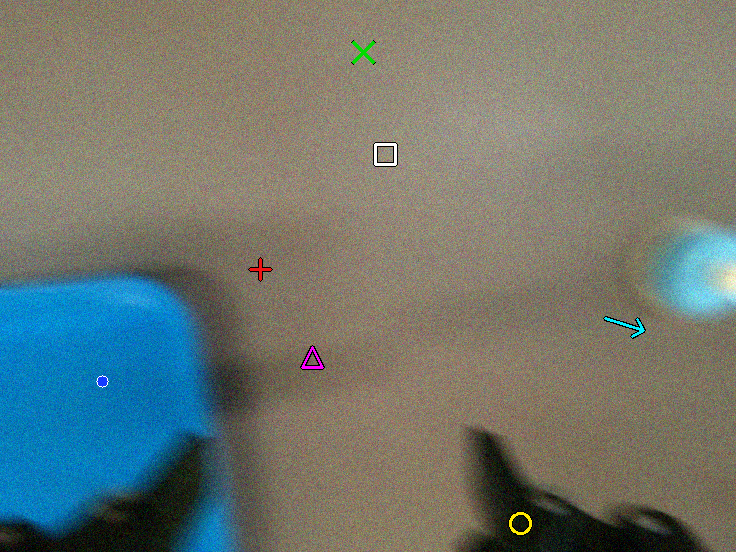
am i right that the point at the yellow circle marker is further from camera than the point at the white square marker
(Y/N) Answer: N
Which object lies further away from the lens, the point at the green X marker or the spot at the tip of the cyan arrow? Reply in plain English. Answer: Looks like the spot at the tip of the cyan arrow.
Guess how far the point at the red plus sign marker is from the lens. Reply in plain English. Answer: Looks like 27.9 cm.
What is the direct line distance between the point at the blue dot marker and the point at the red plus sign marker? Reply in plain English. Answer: They're about 12.1 cm apart.
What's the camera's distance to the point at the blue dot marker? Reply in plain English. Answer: 27.7 cm, roughly.
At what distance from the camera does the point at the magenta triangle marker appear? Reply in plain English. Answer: It's 29.3 cm away.
